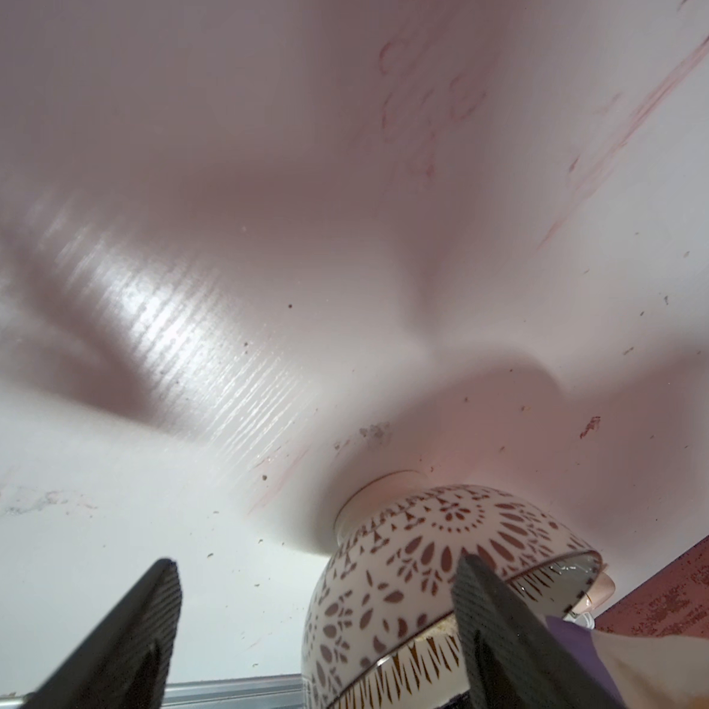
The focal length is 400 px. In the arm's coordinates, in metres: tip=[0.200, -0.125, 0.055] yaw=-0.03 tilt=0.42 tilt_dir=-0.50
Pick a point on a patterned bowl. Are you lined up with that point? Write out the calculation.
Patterned bowl: pixel (379, 645)
Spot straight below the gripper: (265, 431)
Offset right in the image ~ 0.014 m
Offset up in the image ~ -0.028 m
Image right, in the arm's axes = (cos(yaw), sin(yaw)) = (cos(-0.03), sin(-0.03)) = (1.000, -0.030)
Image up, in the arm's axes = (-sin(yaw), cos(yaw)) = (0.030, 1.000)
Move = offset right * image right + offset up * image up = 0.014 * (1.000, -0.030) + (-0.028) * (0.030, 1.000) = (0.013, -0.028) m
New position = tip + move = (0.200, -0.125) + (0.013, -0.028) = (0.213, -0.153) m
Length of the move = sqrt(0.013**2 + (-0.028)**2) = 0.031 m
Lined up (within 0.02 m)? 0.031 >= 0.02, so no
